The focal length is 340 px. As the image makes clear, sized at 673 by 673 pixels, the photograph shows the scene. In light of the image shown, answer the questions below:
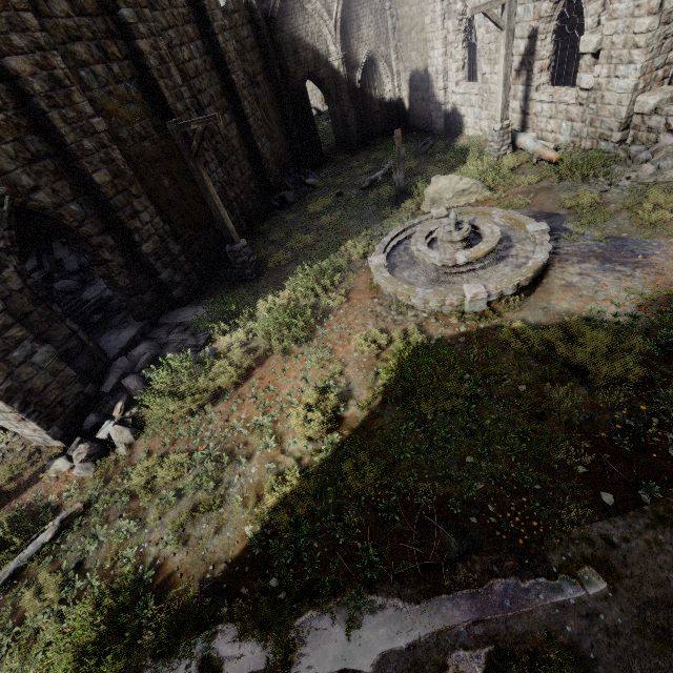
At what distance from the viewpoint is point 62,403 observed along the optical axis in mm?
7602

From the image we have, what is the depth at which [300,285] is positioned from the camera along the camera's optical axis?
30.9 feet

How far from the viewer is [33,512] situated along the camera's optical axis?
6.70 metres

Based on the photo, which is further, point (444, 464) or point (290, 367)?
point (290, 367)

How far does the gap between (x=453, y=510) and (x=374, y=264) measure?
5.85 metres

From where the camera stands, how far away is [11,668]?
478 cm

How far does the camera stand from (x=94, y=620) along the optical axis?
464cm

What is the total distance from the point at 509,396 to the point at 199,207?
1214cm

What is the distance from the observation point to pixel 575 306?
6527 mm

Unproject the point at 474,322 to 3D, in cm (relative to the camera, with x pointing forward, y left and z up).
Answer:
(693, -285, 29)

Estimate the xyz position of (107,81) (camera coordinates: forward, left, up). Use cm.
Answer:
(931, 633, 706)

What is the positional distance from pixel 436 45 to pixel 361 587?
21629 mm

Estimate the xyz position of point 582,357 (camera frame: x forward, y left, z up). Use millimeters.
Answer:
(5527, -4033, -337)

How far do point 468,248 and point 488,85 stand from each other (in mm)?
11203

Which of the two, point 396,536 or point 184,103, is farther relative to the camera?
point 184,103

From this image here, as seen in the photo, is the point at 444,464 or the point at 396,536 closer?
the point at 396,536

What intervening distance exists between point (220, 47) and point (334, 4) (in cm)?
855

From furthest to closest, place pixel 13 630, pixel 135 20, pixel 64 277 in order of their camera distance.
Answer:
1. pixel 64 277
2. pixel 135 20
3. pixel 13 630

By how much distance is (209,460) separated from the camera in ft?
20.5

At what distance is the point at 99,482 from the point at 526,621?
24.6ft

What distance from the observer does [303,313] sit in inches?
324

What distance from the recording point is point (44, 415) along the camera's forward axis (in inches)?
286

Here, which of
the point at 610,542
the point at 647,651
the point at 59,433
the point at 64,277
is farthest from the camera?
the point at 64,277
